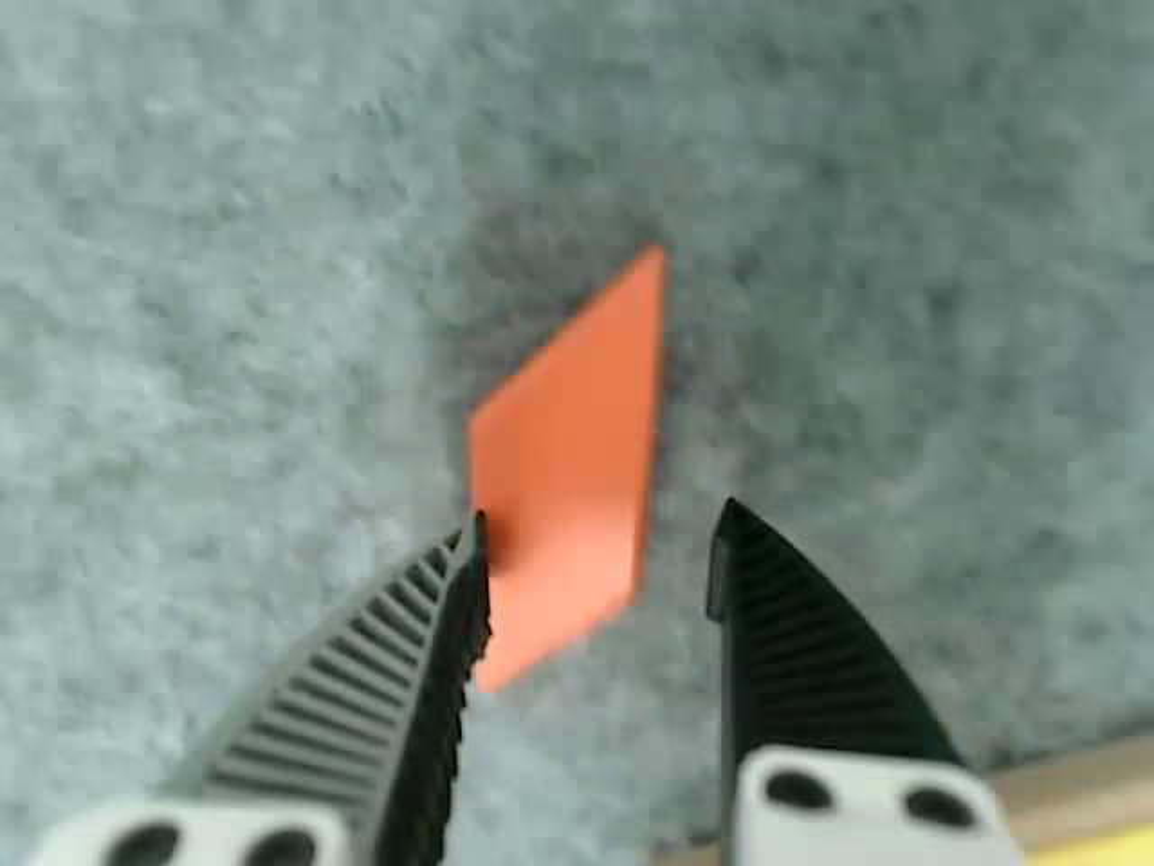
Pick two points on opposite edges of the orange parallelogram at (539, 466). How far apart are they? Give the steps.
Physical size: about 2.5 cm
Edge pixels: (471, 463), (649, 473)
Size in the image = sqrt((649 - 471)^2 + (473 - 463)^2) = 178 px
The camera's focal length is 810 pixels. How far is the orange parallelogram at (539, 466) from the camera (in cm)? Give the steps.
Distance = focal length * physical size / size in the image = 810 * 2.5 / 178 = 11.4 cm
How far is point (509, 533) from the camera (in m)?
0.117
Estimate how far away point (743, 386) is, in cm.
11.5
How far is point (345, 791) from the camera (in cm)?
7.7
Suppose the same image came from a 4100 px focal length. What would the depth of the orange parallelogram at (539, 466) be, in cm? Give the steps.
Distance = focal length * physical size / size in the image = 4100 * 2.5 / 178 = 57.6 cm
